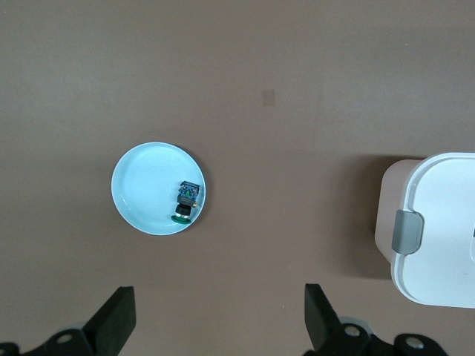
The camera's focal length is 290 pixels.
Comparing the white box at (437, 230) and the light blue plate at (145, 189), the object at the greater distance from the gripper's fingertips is the light blue plate.
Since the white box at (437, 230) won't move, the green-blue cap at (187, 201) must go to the right in the image to meet it.
